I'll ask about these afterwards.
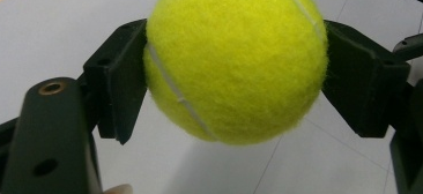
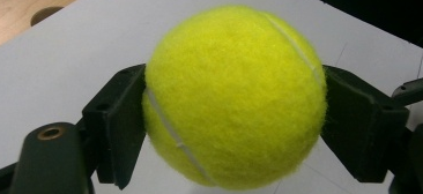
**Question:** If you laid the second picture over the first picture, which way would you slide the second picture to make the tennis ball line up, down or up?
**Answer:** up

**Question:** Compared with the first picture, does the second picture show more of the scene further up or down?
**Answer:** up

